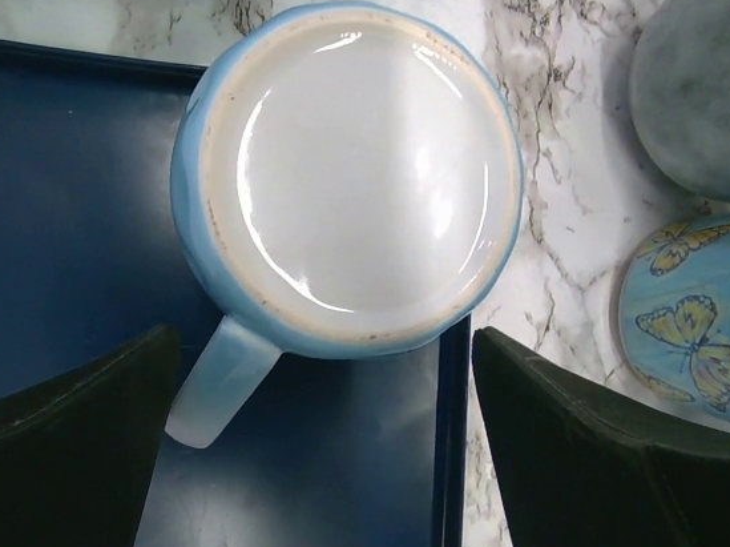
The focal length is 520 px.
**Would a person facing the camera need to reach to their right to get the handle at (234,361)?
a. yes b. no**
a

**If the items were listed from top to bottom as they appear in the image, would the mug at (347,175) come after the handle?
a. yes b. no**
b

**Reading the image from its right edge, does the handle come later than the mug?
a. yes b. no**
a

